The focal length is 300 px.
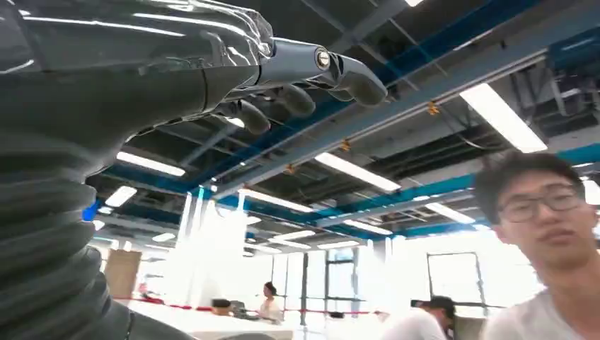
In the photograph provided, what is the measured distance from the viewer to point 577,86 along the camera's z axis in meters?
1.428
